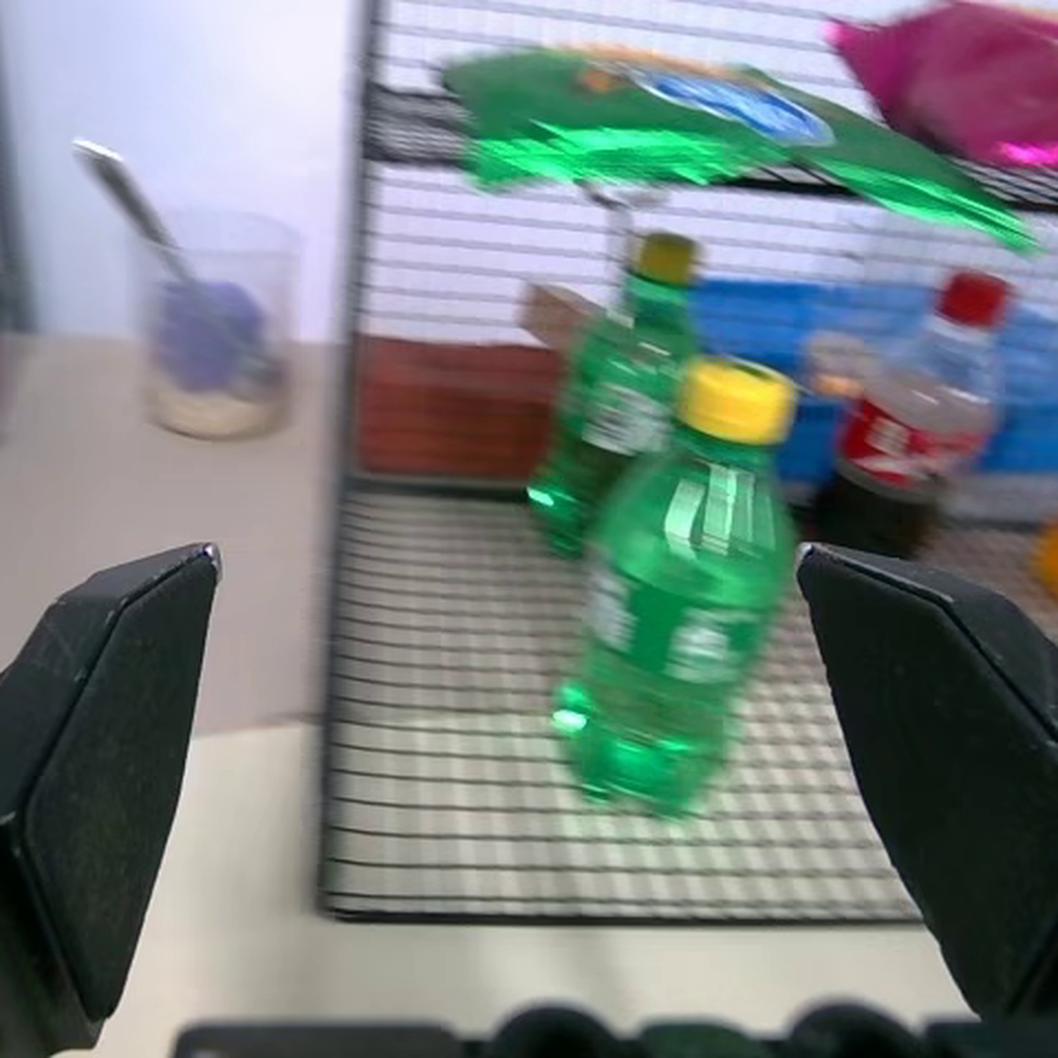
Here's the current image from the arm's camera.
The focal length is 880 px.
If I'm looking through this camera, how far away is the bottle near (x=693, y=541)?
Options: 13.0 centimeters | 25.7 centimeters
25.7 centimeters
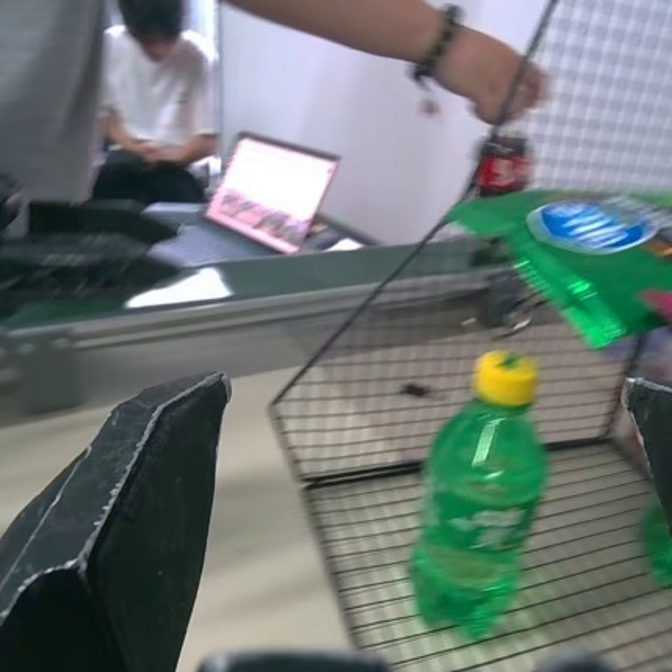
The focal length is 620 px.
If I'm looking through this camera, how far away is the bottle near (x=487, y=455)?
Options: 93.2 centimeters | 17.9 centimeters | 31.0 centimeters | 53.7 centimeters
31.0 centimeters
